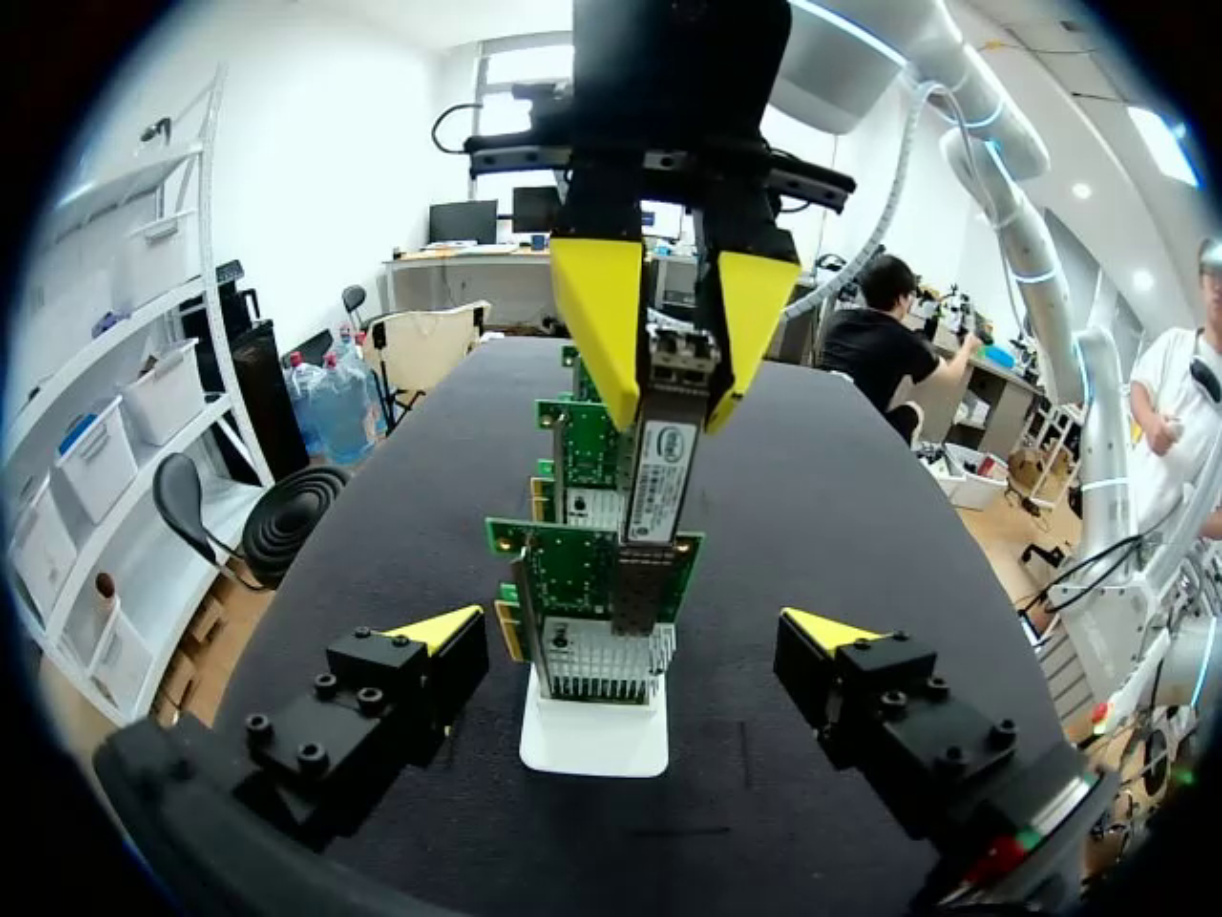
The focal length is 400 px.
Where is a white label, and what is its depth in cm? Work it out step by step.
Pixel: (669, 444)
Edge pixels: (637, 478), (684, 487)
Span in pixels = √((684 − 637)² + (487 − 478)²) = 48 px
Real span ≈ 1.2 cm
Distance = focal length × real span ÷ span in pixels = 400 × 1.2 ÷ 48 = 10.0 cm
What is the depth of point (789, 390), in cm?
59.7
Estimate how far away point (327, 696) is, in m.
0.054
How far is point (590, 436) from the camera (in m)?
0.185
